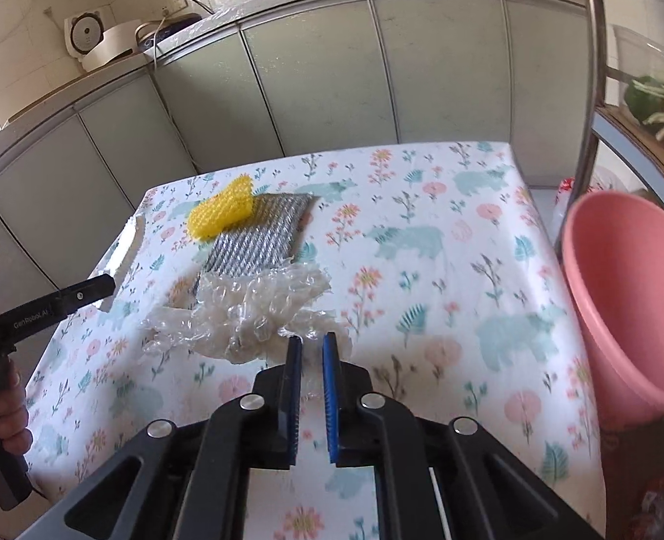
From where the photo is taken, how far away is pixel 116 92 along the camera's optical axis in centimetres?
62.5

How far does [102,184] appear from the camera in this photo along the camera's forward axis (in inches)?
25.07

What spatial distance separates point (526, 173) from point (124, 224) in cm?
135.0

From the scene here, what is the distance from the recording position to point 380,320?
0.193m

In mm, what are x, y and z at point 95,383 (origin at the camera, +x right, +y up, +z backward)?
(-208, -104, -192)

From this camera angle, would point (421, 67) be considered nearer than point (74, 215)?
No

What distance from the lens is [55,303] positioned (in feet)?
0.425

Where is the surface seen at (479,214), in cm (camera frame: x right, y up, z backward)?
(12.9, 4.8, -23.8)

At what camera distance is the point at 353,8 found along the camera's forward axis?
59.5 cm

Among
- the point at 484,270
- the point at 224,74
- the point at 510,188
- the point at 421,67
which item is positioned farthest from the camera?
the point at 224,74

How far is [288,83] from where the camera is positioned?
2.606 ft

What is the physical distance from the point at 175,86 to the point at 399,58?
0.749 metres

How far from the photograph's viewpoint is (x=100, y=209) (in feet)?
2.093

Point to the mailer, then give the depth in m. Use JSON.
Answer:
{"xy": [260, 242], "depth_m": 0.261}

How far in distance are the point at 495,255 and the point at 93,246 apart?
87.0cm

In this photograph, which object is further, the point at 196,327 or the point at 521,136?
the point at 521,136

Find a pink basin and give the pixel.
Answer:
[627, 301]

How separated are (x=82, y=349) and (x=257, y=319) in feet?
0.824

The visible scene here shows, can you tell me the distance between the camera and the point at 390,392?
0.158 metres

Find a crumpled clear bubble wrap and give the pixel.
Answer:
(256, 311)

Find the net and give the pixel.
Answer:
(224, 213)
